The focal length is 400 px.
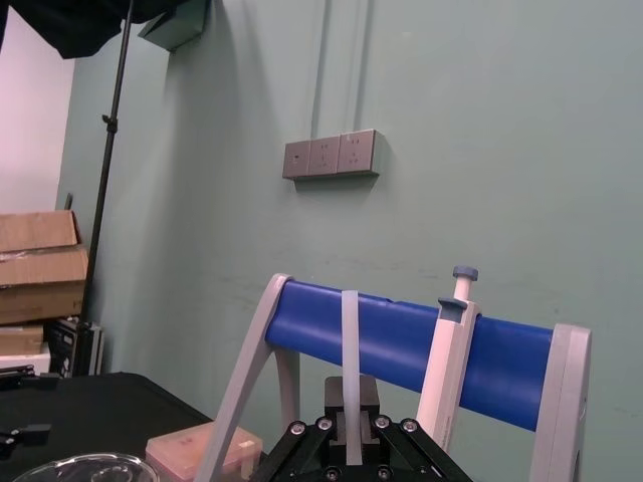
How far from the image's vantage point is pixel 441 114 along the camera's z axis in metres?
0.75

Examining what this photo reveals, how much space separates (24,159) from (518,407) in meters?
2.79

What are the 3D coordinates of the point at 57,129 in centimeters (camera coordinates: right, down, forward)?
(-160.6, -71.1, 235.0)

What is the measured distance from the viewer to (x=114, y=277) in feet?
5.45

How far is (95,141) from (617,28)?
2.18 meters

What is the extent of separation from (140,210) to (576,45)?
1.48m

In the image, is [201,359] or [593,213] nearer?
[593,213]

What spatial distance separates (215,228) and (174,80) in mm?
682

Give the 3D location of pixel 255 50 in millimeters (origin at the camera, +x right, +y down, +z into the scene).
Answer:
(-205, -580, 1157)

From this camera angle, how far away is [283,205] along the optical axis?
3.308 feet

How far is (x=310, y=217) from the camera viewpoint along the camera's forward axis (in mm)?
942

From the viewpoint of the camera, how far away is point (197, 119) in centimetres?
133.5

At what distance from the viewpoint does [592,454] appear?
53.8 cm

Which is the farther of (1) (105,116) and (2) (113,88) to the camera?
(2) (113,88)

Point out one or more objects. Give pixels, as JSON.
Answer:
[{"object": "stirring rod", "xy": [349, 340]}]

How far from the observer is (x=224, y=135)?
1.22 m

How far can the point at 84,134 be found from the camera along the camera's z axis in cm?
215.5

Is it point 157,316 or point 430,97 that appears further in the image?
point 157,316
